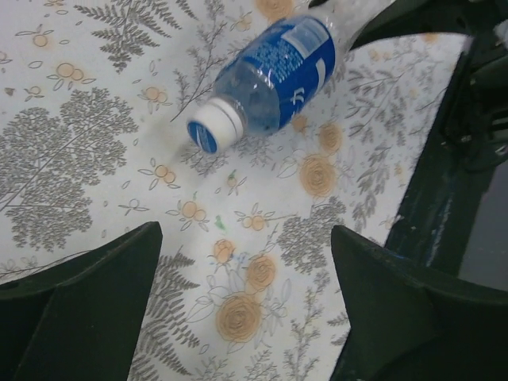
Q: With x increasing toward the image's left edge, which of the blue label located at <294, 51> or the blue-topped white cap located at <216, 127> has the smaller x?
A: the blue label
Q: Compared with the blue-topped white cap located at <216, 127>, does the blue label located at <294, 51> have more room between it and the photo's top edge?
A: no
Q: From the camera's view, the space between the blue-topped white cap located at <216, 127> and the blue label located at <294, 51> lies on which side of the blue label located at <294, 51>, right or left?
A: left
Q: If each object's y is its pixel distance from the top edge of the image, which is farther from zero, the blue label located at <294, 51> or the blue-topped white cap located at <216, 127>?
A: the blue-topped white cap
